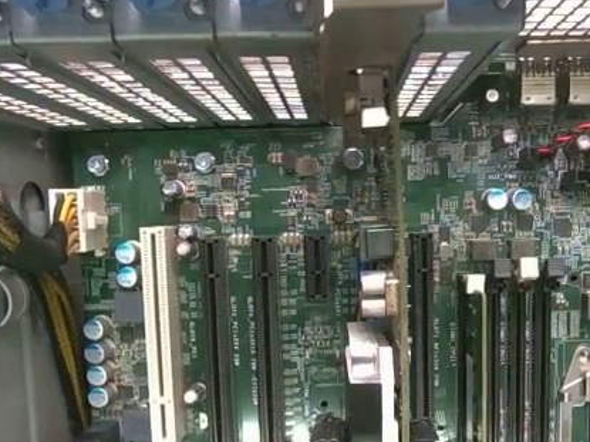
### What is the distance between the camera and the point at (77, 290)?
22.9 cm

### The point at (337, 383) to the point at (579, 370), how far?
10.0 cm

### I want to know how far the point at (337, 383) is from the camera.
22.4 cm

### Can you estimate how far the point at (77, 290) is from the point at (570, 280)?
19.8 cm

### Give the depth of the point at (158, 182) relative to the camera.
23.0 cm

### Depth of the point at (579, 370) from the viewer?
21.5 cm

